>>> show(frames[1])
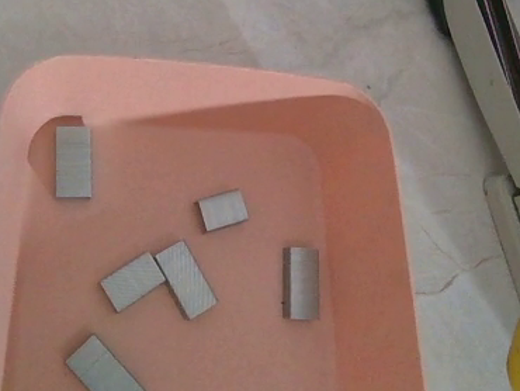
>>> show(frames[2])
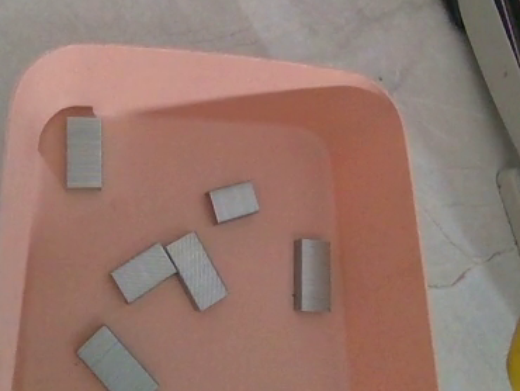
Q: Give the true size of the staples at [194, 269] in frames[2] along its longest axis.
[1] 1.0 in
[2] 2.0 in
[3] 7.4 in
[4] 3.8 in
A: [1] 1.0 in
